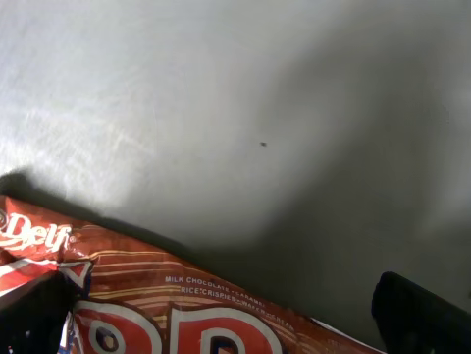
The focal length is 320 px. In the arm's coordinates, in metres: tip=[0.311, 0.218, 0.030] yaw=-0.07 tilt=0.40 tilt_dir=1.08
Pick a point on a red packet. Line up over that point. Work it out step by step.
Red packet: pixel (147, 305)
Going straight down, the gripper lands at: (214, 288)
Offset right in the image ≈ -0.020 m
Offset up in the image ≈ -0.003 m
Image right, in the arm's axes = (cos(yaw), sin(yaw)) = (cos(-0.07), sin(-0.07)) = (0.998, -0.070)
Image up, in the arm's axes = (-sin(yaw), cos(yaw)) = (0.070, 0.998)
Move = offset right × image right + offset up × image up = -0.020 × (0.998, -0.070) + (-0.003) × (0.070, 0.998) = (-0.020, -0.002) m
Target = tip + move = (0.311, 0.218) + (-0.020, -0.002) = (0.291, 0.216) m
Distance to move = √((-0.020)² + (-0.002)²) = 0.02010 m
Lined up already (within 0.02 m)? 0.02010 ≥ 0.02, so no
